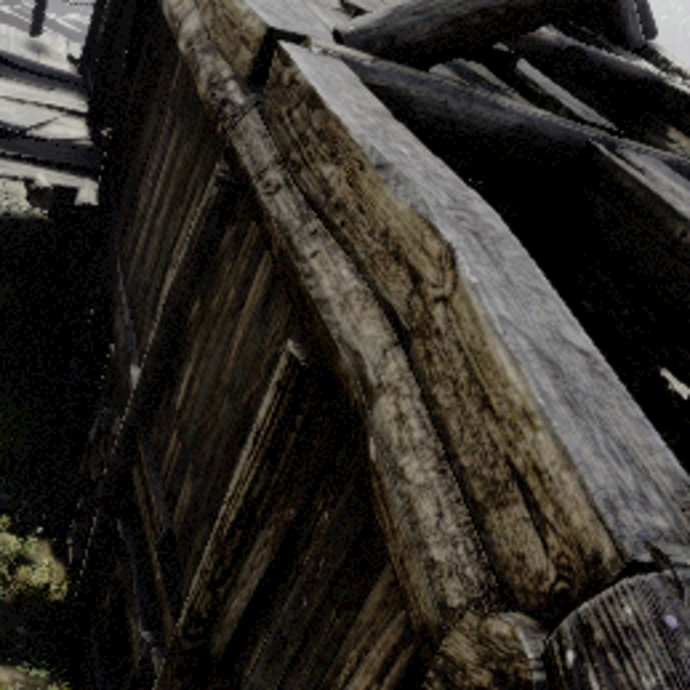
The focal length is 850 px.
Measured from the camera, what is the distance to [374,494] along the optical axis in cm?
305

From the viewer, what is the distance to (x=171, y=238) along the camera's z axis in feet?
23.2

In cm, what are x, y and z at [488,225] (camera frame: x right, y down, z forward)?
(54, -42, 346)

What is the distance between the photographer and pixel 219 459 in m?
4.96

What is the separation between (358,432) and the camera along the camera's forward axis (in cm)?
329

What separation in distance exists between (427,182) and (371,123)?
779mm

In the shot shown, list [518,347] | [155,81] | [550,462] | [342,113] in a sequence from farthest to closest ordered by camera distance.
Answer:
[155,81] → [342,113] → [518,347] → [550,462]

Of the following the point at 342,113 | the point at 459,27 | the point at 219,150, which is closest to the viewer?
the point at 342,113

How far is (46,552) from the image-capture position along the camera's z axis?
27.9 ft

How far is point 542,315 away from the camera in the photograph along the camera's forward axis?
116 inches

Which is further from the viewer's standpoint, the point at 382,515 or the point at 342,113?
the point at 342,113

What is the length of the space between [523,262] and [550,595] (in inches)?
57.7

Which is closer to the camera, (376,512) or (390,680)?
(390,680)

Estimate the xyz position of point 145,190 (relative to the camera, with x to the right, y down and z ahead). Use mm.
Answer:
(-1963, -1420, 8533)

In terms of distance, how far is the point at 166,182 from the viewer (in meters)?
7.75

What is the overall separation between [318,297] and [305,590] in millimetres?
1279

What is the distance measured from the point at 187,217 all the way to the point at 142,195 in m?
2.03

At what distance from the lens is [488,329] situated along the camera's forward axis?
9.08 ft

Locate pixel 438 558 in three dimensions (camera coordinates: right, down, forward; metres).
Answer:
(0.28, 0.66, 2.55)

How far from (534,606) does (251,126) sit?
4.03 m

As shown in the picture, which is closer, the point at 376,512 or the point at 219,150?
the point at 376,512

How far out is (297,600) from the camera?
11.7 ft

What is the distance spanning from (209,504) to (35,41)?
13.6 meters
